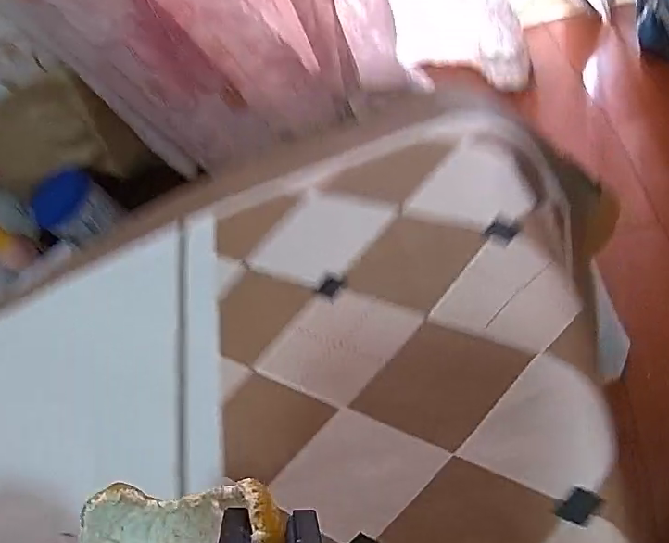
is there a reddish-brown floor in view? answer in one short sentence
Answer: yes, there's a reddish-brown floor on the right side.
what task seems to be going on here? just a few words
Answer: moving a piece of peel
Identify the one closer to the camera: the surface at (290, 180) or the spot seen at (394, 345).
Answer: The spot seen at (394, 345).
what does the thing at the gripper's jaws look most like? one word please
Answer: peel
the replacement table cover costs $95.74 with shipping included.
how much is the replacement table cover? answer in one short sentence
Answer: it costs $95.74.
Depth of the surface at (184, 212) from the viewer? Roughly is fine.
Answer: About 34 cm.
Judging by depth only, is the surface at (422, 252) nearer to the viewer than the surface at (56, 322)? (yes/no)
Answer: Yes.
